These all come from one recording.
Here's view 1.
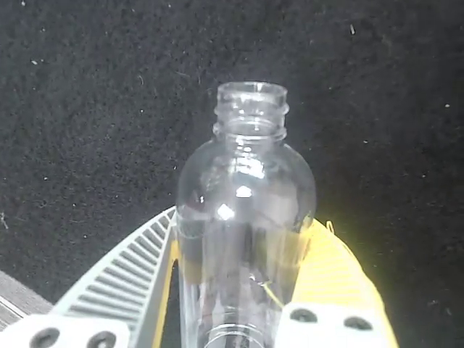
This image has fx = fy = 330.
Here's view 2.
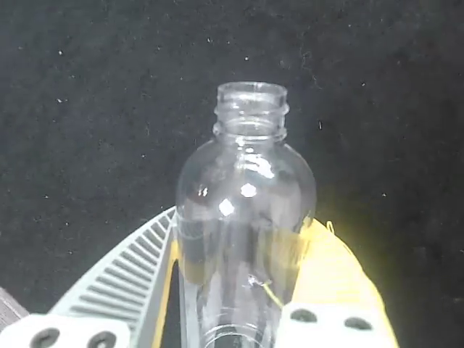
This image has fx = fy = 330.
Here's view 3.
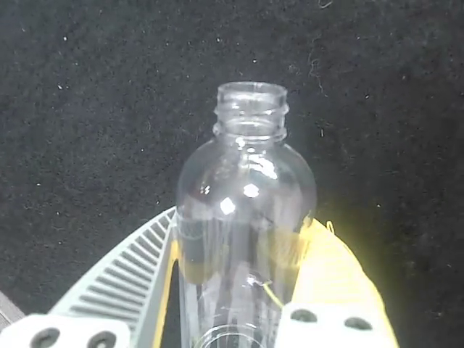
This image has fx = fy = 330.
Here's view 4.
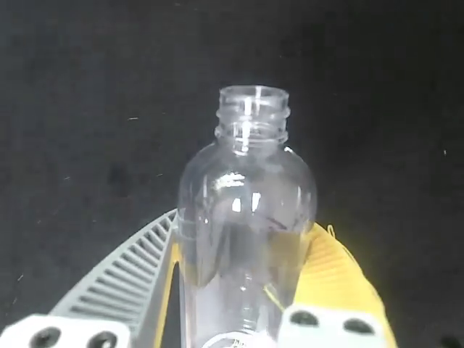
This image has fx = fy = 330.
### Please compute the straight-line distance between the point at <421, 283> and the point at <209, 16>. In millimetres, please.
201

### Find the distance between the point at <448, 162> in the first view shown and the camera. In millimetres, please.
124

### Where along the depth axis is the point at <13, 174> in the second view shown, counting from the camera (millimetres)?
173

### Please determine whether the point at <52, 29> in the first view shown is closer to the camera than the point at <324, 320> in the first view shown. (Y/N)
N

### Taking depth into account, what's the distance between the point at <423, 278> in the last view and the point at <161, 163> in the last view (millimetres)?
177

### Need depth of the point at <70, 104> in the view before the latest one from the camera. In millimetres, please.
160

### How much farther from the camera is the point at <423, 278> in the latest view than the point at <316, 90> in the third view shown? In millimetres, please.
59

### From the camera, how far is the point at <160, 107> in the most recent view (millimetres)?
149

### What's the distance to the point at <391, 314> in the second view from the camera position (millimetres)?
161

